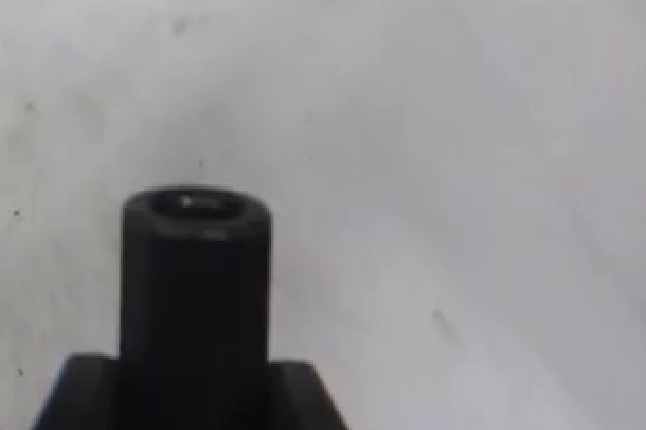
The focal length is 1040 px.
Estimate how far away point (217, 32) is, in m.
0.384
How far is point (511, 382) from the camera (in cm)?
34.3
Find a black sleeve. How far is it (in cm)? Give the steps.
Pixel: (191, 301)
Edges: (117, 399), (266, 401)
Size in pixels = sqrt((266 - 117)^2 + (401 - 399)^2) = 149 px
Physical size ≈ 1.5 cm
Depth = focal length * physical size / size in pixels = 1040 * 1.5 / 149 = 10.5 cm
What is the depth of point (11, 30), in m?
0.347
